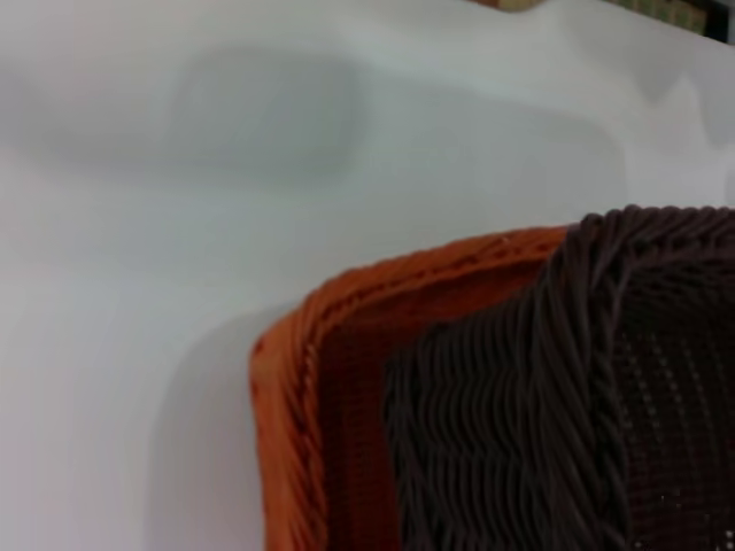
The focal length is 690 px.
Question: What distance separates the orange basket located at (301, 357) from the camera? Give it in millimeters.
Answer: 240 mm.

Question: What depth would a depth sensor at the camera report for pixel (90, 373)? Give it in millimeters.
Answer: 293 mm.

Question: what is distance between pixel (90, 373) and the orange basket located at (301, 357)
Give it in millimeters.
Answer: 109 mm.

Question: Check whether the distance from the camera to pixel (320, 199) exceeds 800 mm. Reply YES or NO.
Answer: NO.

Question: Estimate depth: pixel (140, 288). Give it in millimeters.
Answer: 303 mm.

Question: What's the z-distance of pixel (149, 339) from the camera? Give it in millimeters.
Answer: 306 mm.

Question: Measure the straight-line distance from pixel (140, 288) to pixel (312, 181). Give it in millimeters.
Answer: 97 mm.

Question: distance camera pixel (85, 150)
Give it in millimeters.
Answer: 287 mm.

